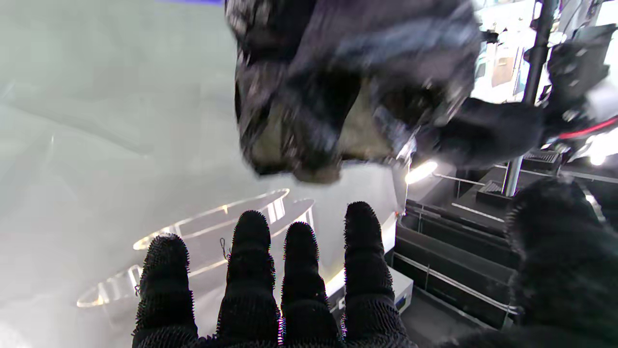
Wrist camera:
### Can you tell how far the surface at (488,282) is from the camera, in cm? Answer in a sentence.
In camera coordinates, the surface at (488,282) has a depth of 238.0 cm.

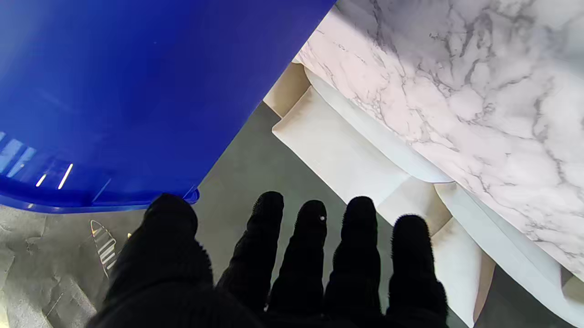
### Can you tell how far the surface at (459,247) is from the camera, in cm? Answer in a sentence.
In camera coordinates, the surface at (459,247) has a depth of 53.0 cm.

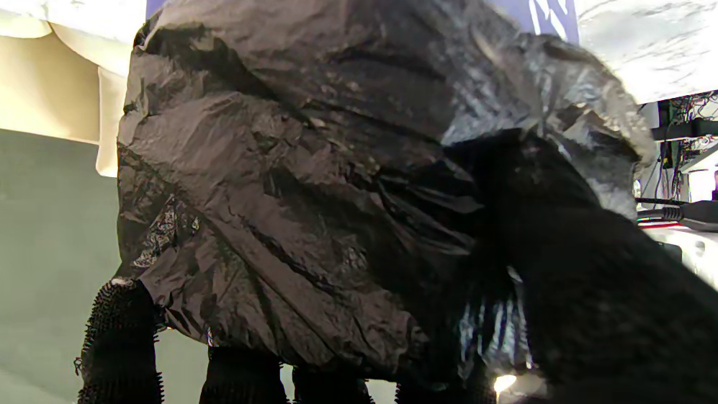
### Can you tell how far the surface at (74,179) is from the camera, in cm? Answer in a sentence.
In camera coordinates, the surface at (74,179) has a depth of 47.1 cm.

